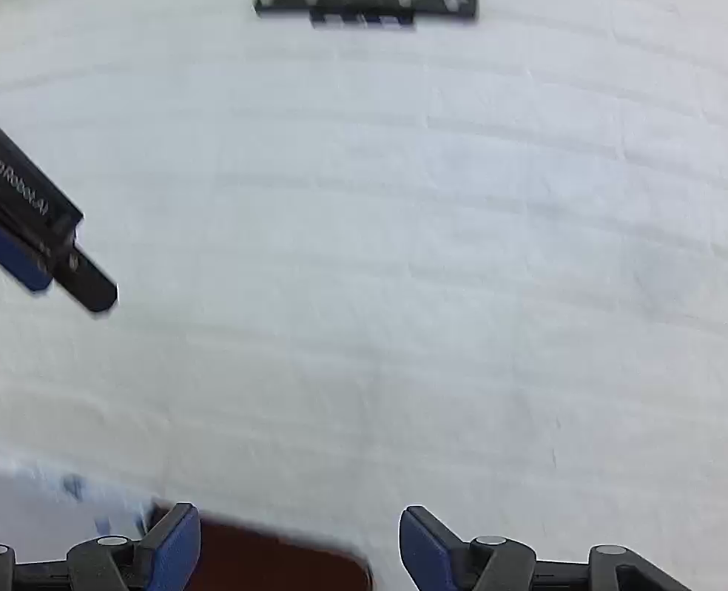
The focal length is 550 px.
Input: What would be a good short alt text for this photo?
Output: A robot gripper with blue-padded fingers over a creased white surface, with a reddish-brown object at the bottom edge.
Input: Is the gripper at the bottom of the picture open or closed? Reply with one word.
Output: Open
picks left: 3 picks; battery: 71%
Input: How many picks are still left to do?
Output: There are 3 picks left.
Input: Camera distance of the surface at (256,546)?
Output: The depth is 411 mm.
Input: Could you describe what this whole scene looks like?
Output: A pale, creased white surface fills most of the view, with two dark gripper fingers with blue pads reaching in at the bottom. Between and behind them is part of a dark reddish-brown object, next to something whitish with blue marks. Another black and blue device pokes in from the left, and a black piece sits at the top edge.
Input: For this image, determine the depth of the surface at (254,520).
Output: It's 433 mm away.
